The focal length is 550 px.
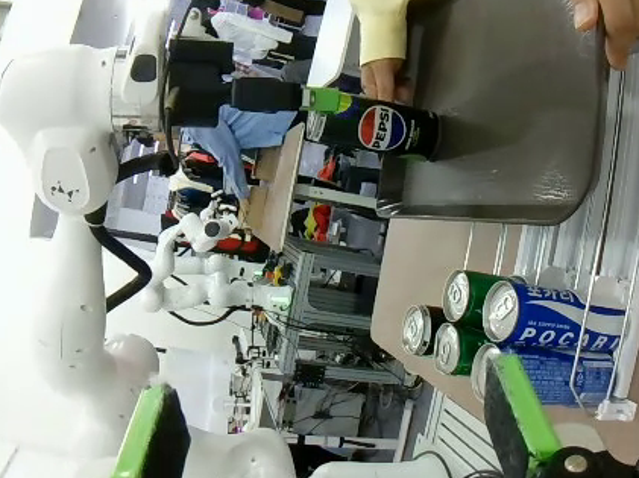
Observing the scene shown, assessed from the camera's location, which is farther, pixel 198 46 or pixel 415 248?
pixel 415 248

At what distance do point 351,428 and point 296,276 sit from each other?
62.95 inches

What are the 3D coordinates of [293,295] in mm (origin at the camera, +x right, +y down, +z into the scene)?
(-114, 244, 2409)

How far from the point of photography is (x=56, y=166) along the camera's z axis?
19.43 inches

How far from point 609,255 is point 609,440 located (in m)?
0.185

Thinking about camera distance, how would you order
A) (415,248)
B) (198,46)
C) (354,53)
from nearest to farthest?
1. (198,46)
2. (415,248)
3. (354,53)

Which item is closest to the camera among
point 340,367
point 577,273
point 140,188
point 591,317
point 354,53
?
point 591,317

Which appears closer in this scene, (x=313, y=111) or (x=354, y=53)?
(x=313, y=111)

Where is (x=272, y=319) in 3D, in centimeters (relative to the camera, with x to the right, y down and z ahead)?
(-22.4, 37.8, 259.0)

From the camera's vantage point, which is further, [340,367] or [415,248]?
[340,367]

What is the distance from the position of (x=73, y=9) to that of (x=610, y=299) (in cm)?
392.0

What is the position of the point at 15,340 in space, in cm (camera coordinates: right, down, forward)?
(-216.4, 71.8, 348.9)

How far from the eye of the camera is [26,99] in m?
0.470

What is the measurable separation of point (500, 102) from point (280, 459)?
708mm

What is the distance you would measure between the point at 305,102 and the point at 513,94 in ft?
0.629

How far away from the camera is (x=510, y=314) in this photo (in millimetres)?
429

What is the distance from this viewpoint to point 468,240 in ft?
2.629

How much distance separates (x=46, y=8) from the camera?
333.6 centimetres

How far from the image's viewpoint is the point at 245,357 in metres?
2.915

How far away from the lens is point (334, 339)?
3005 mm

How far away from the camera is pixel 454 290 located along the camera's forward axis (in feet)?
1.739

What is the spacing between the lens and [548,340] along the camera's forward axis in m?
0.431

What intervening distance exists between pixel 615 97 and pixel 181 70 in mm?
446
